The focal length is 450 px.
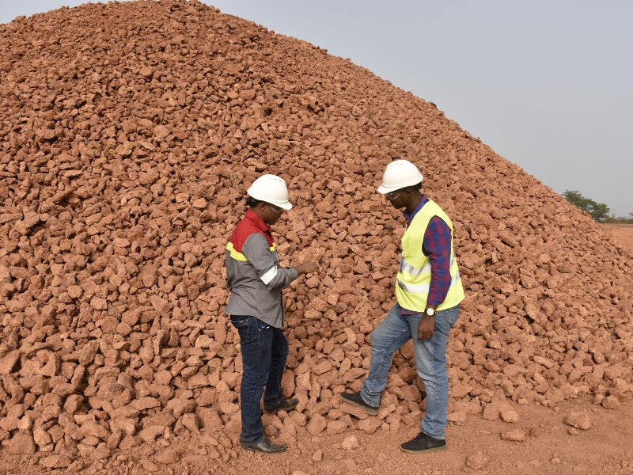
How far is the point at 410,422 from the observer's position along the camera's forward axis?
321cm

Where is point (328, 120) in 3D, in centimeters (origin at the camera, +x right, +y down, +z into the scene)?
(16, -156, 602)

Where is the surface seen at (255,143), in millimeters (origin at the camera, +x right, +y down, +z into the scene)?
(-728, -1113, 5344)

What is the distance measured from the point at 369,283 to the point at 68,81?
4.86 meters

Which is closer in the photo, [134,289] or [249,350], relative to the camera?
[249,350]

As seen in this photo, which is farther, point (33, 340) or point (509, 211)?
point (509, 211)

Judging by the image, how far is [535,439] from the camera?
312 cm

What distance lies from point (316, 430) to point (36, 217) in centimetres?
339

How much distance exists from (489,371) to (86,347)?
321 cm

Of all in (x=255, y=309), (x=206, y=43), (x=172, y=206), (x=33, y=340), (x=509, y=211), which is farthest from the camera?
(x=206, y=43)

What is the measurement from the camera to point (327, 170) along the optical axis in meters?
5.14

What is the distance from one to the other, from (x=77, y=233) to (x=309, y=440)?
2.93 m

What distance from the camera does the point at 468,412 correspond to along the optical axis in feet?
11.1

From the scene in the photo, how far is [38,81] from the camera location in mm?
6020

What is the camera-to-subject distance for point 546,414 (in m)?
3.41

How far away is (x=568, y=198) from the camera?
24.2 metres

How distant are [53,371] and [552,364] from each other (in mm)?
3975

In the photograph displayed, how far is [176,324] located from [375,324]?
5.50 feet

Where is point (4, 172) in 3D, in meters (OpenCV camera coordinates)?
(-3.37, -0.71, 4.87)

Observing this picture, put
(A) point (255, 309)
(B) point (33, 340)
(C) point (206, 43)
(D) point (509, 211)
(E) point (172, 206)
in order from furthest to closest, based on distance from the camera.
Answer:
(C) point (206, 43)
(D) point (509, 211)
(E) point (172, 206)
(B) point (33, 340)
(A) point (255, 309)

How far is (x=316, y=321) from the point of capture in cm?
390

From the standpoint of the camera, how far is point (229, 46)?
267 inches
